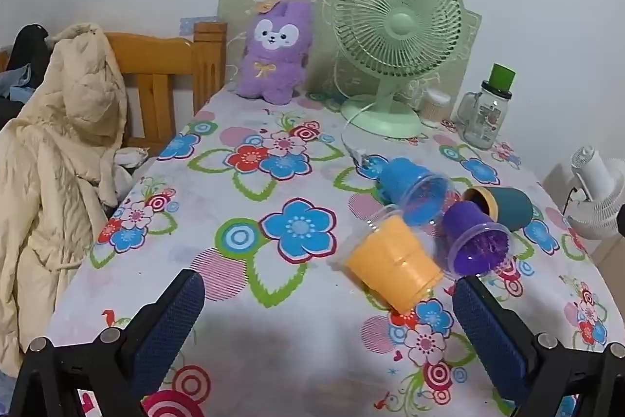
Looking at the purple plush toy at (281, 33) and the orange cup at (384, 254), which would be longer if you measured them in real life?
1) the purple plush toy
2) the orange cup
1

left or right: which way does the green desk fan at (397, 9) go to reach the purple plush toy at (281, 33)?
1) right
2) left
2

Going by the photo, to move the orange cup at (384, 254) to where the purple plush toy at (281, 33) is, would you go right or left?
1) right
2) left
2

Moving the purple cup at (470, 223) toward the purple plush toy at (281, 33): is that a move to the left or to the right in this view?
1) left
2) right
1

With respect to the purple plush toy at (281, 33), where is the orange cup at (384, 254) in depth from the camera: farther or closer?
1) closer
2) farther
1

does moving the green desk fan at (397, 9) to the orange cup at (384, 254) mean bringing it closer to the camera or farther from the camera?
1) farther
2) closer
2

